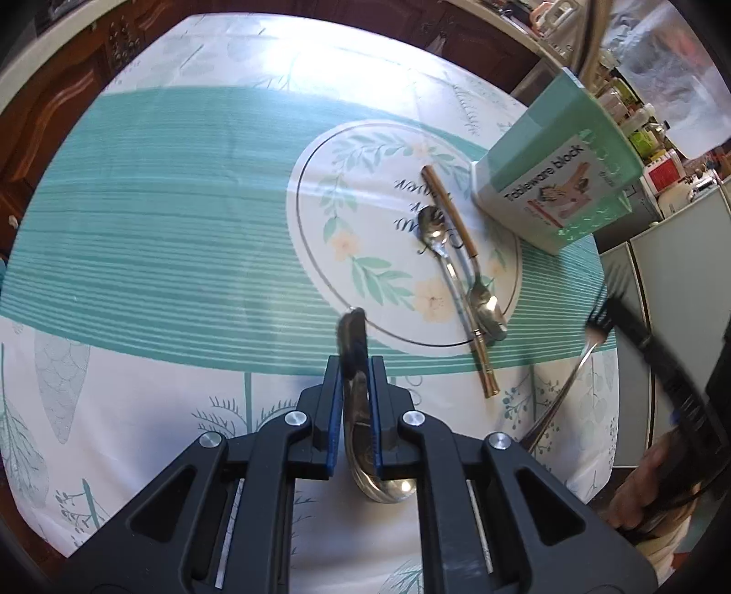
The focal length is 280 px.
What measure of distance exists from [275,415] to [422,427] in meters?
0.087

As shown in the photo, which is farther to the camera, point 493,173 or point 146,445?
point 493,173

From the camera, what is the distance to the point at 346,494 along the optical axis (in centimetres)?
12.3

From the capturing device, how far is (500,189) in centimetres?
19.2

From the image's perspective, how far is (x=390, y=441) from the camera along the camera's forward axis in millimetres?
73

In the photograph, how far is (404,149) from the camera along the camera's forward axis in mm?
217

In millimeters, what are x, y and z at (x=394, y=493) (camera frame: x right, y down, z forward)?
(17, 97, 107)

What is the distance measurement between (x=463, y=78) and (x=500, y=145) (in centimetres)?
23.8

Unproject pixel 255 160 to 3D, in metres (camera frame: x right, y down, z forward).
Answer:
(-0.073, -0.090, 0.171)

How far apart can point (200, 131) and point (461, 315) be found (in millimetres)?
236

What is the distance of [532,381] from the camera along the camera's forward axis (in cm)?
18.4

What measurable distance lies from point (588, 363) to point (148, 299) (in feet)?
1.248

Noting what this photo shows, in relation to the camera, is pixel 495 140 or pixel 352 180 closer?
pixel 352 180

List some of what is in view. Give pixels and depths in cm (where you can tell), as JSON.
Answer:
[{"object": "steel soup spoon", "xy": [354, 402], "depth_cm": 11.0}, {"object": "wood-handled spoon", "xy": [462, 238], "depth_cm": 19.4}, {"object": "fork", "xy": [567, 384]}]

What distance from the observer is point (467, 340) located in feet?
0.581

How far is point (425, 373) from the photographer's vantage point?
0.161 m

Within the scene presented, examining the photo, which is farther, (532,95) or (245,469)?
(532,95)

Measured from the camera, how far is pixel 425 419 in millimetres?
77
